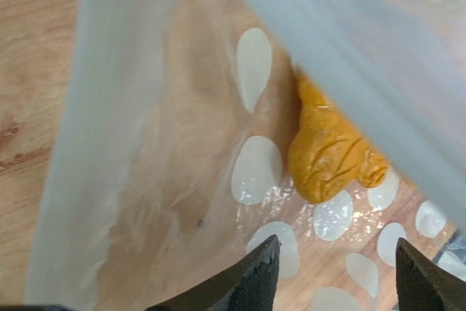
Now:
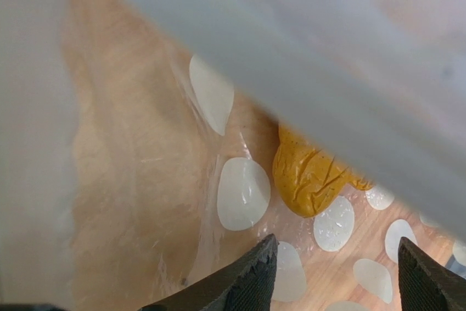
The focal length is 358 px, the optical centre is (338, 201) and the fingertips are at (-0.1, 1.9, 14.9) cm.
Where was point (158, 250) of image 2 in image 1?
[174, 209]
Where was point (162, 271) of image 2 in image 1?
[175, 227]
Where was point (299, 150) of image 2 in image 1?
[317, 138]
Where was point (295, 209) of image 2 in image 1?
[303, 193]
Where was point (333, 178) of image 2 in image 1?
[344, 171]
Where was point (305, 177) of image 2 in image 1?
[319, 165]
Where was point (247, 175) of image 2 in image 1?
[264, 155]
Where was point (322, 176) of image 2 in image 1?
[334, 167]
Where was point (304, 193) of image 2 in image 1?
[315, 180]
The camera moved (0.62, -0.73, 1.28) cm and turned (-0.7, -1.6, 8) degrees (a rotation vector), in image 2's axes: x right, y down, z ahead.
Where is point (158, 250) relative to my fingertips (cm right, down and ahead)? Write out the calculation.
In image 1: (174, 209)
Lens distortion: small
With the camera's turn undone = (174, 209) rotated by (0.7, 1.6, -8) degrees = (188, 226)
Disparity in x = 188 - 158 = 30 px
Pixels from centre = 188 - 338 = -150 px
Depth = (focal length · move right - pixels from centre · move ahead) / disparity = (358 · 0.62 - (-150) · 1.28) / 30 = (221.96 - (-192)) / 30 = 413.96 / 30 = 13.8 cm
Right of the camera = (x - centre x) · depth / focal length = (158 - 338) · 13.8 / 358 = -6.9 cm
Down from the camera = (y - centre y) · depth / focal length = (250 - 201) · 13.8 / 358 = 1.9 cm
From the fingertips = (right, down, depth) - fingertips = (-6.9, 1.9, 13.8) - (-0.1, 1.9, 14.9) = (-6.8, 0.0, -1.1) cm
Between the fingers? no
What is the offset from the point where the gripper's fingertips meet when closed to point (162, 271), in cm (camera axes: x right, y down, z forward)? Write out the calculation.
In image 1: (175, 227)
Lens distortion: small
With the camera's turn undone = (175, 227) rotated by (0.7, 1.6, -8) degrees = (192, 244)
Disparity in x = 192 - 162 = 30 px
Pixels from centre = 192 - 338 = -146 px
Depth = (focal length · move right - pixels from centre · move ahead) / disparity = (358 · 0.62 - (-146) · 1.28) / 30 = (221.96 - (-186.88)) / 30 = 408.84 / 30 = 13.6 cm
Right of the camera = (x - centre x) · depth / focal length = (162 - 338) · 13.6 / 358 = -6.7 cm
Down from the camera = (y - centre y) · depth / focal length = (271 - 201) · 13.6 / 358 = 2.7 cm
From the fingertips = (right, down, depth) - fingertips = (-6.7, 2.7, 13.6) - (-0.1, 1.9, 14.9) = (-6.6, 0.8, -1.3) cm
Between the fingers? no
